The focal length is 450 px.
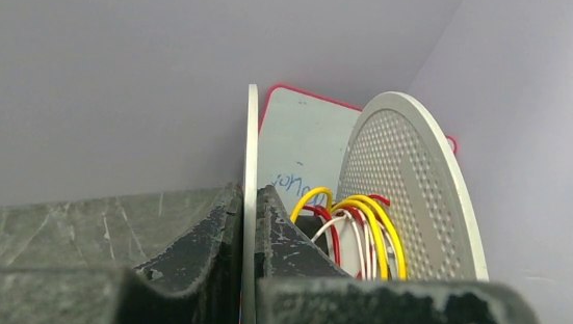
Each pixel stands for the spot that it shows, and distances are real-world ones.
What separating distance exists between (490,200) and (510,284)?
16.1 centimetres

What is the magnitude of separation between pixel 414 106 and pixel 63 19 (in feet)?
1.97

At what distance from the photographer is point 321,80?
3.032 ft

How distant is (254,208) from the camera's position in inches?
4.75

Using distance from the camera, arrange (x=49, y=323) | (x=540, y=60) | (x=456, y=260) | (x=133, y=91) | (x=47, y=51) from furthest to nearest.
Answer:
1. (x=540, y=60)
2. (x=133, y=91)
3. (x=47, y=51)
4. (x=456, y=260)
5. (x=49, y=323)

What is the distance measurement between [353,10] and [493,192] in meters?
0.45

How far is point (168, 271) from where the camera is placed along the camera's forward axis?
7.9 centimetres

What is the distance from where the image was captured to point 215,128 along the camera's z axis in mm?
884

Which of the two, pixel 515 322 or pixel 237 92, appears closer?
pixel 515 322

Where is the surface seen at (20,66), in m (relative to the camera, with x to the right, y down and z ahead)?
(-0.387, -0.138, 0.629)

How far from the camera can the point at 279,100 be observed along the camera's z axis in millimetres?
882

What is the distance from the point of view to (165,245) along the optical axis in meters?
0.84

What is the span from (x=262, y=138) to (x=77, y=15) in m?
0.40

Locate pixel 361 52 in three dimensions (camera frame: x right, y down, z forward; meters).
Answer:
(0.153, -0.226, 0.918)

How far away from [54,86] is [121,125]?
0.13 metres

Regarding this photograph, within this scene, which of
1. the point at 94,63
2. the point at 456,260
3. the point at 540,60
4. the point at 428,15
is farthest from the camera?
the point at 428,15

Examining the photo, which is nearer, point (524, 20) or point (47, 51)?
point (47, 51)

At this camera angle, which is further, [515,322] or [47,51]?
[47,51]

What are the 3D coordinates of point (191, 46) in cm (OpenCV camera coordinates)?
(-15.8, -19.3, 73.3)

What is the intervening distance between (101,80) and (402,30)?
0.60 m

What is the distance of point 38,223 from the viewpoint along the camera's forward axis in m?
0.78

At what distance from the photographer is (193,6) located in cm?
68.7

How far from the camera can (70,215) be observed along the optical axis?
81.3cm
